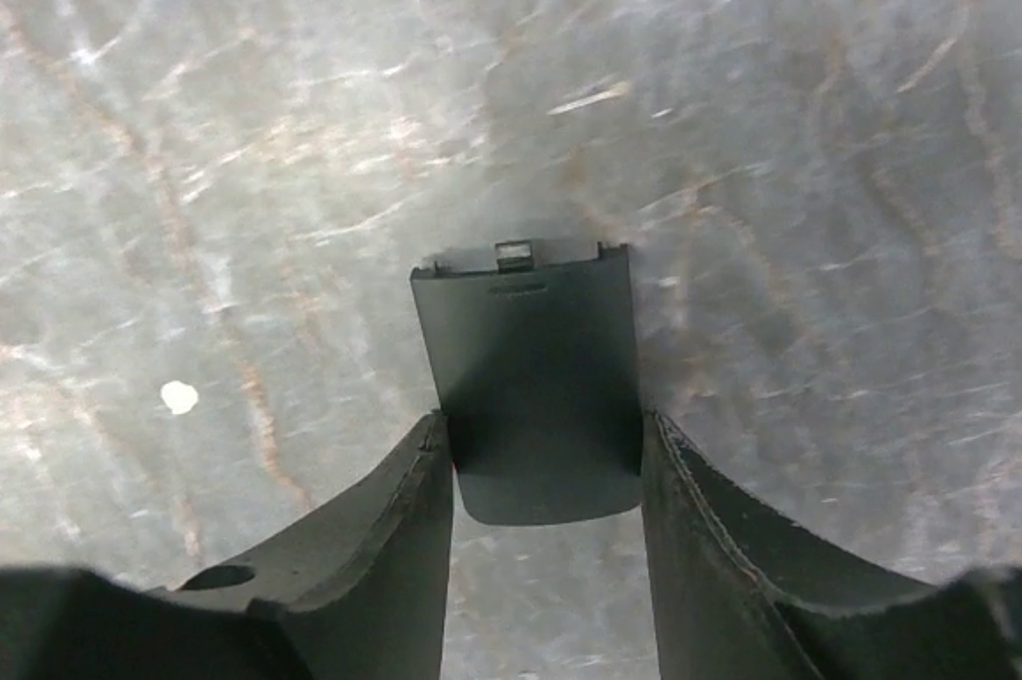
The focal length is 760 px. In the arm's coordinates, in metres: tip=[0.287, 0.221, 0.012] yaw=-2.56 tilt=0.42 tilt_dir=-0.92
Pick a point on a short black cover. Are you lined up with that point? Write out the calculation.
Short black cover: pixel (527, 367)
Spot straight below the gripper: (549, 429)
Offset right in the image ≈ -0.003 m
Offset up in the image ≈ 0.015 m
Image right, in the arm's axes = (cos(yaw), sin(yaw)) = (cos(-2.56), sin(-2.56)) = (-0.836, -0.549)
Image up, in the arm's axes = (-sin(yaw), cos(yaw)) = (0.549, -0.836)
Move = offset right × image right + offset up × image up = -0.003 × (-0.836, -0.549) + 0.015 × (0.549, -0.836) = (0.011, -0.011) m
Goal = tip + move = (0.287, 0.221) + (0.011, -0.011) = (0.298, 0.210) m
Distance to move = √(0.011² + (-0.011)²) = 0.016 m
Lined up (within 0.02 m)? 0.016 < 0.02, so yes
